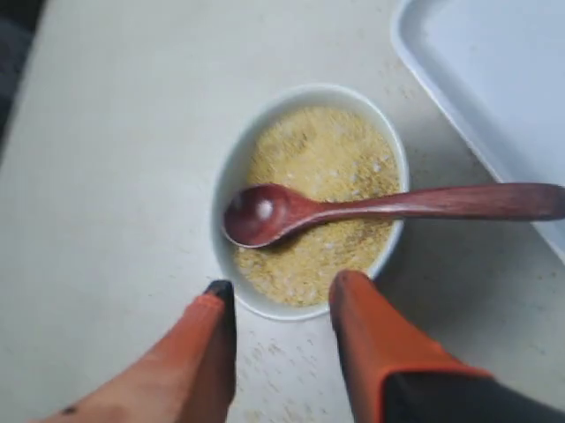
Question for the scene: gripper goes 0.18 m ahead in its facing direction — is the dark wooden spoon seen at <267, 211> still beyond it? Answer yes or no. No.
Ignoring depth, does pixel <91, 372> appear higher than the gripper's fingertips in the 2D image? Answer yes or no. No.
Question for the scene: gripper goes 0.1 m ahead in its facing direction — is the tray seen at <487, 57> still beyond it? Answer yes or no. Yes.
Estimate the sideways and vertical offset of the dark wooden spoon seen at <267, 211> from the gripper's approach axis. 0.008 m left / 0.023 m down.
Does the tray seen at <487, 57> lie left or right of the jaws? Right!
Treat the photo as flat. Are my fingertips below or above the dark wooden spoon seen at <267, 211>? Below.
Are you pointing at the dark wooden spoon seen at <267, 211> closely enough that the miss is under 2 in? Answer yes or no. Yes.
